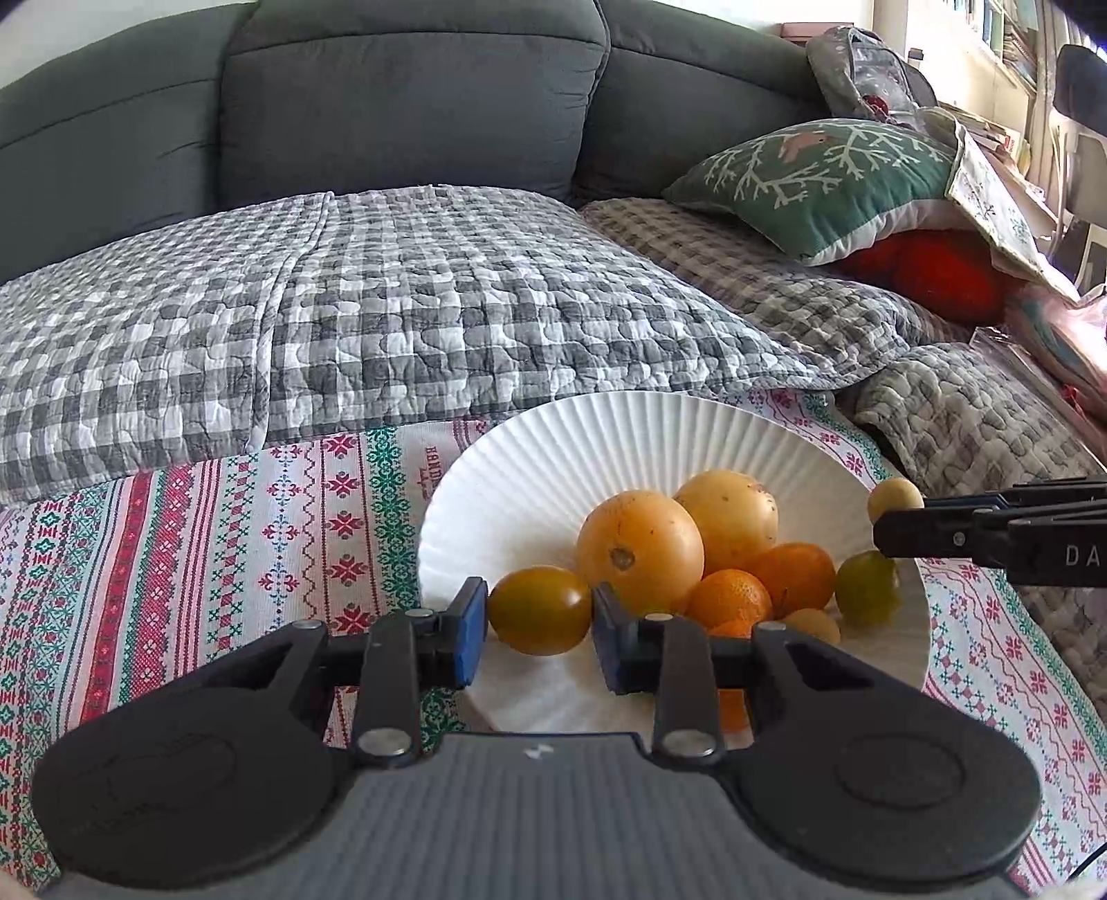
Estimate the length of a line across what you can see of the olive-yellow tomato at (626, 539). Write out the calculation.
True size ≈ 4.7 cm
Edge pixels: (589, 515), (695, 584)
Size in pixels = √((695 − 589)² + (584 − 515)²) = 126 px
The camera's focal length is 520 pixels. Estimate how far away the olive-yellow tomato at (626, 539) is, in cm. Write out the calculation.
Depth = focal length × true size ÷ size in pixels = 520 × 4.7 ÷ 126 = 19.4 cm
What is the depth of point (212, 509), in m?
0.23
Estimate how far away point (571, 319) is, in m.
0.31
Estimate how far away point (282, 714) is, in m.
0.06
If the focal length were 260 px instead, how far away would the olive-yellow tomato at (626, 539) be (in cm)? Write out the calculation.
Depth = focal length × true size ÷ size in pixels = 260 × 4.7 ÷ 126 = 9.7 cm
